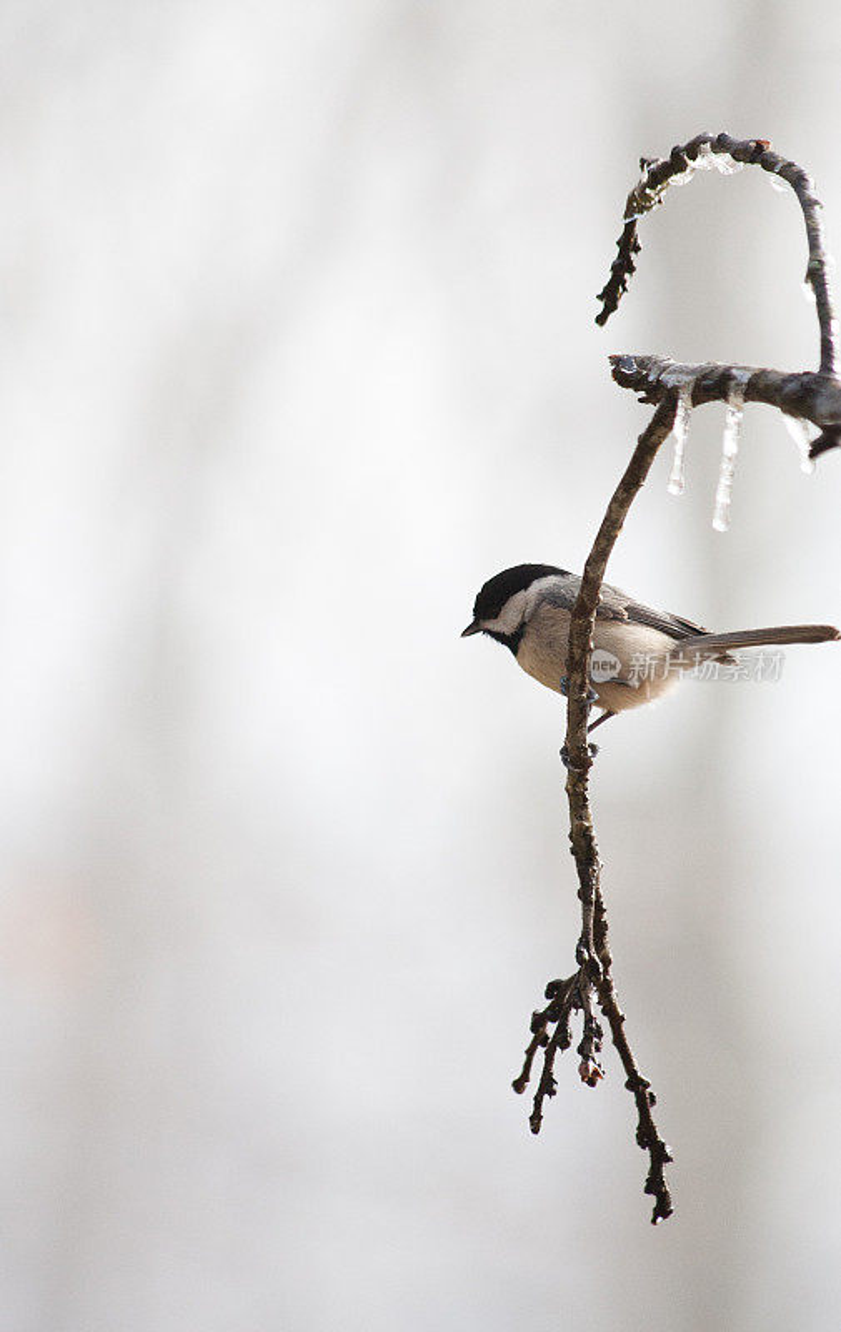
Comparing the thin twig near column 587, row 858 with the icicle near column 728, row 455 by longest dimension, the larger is the thin twig.
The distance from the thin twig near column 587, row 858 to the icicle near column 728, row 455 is 134 mm.
